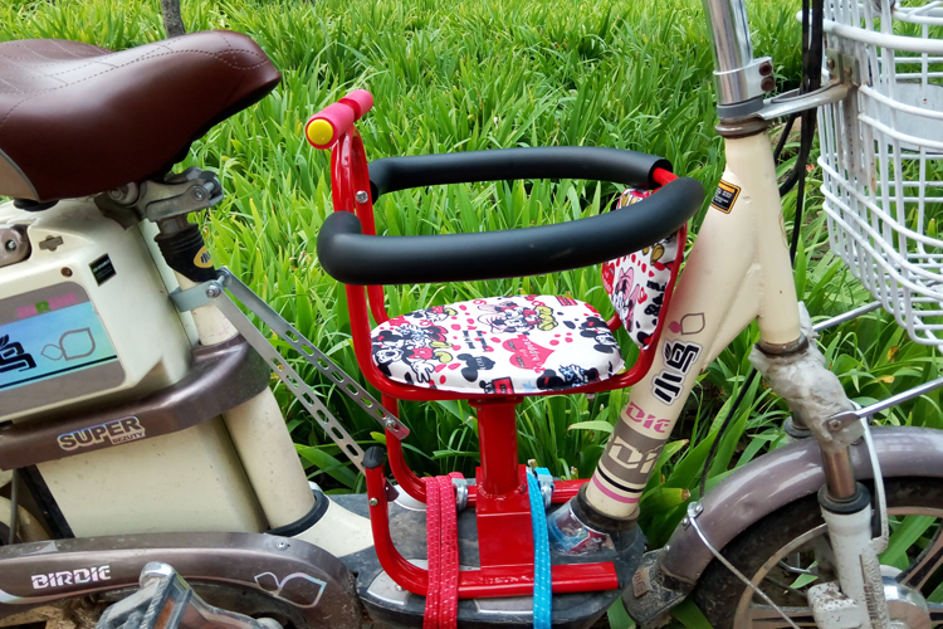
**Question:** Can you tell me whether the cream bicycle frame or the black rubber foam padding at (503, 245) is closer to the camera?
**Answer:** black rubber foam padding

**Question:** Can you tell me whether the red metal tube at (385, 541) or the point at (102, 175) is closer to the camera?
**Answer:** point at (102, 175)

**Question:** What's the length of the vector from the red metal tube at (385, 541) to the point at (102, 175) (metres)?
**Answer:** 0.50

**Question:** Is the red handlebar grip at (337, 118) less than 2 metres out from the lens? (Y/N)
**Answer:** Y

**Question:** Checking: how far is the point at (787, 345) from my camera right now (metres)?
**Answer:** 0.96

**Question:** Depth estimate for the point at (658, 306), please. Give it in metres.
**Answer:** 0.99

